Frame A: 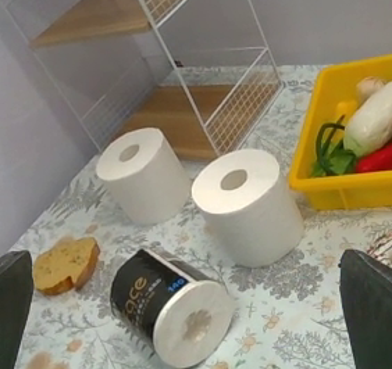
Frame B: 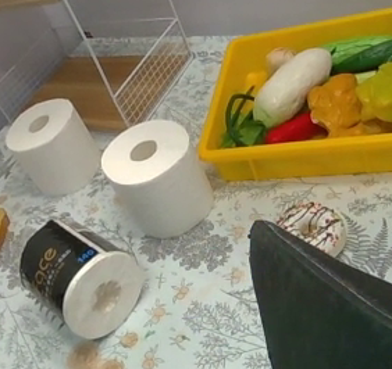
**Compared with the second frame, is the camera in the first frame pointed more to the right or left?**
Left

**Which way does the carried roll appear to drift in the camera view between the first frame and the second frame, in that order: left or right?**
Left

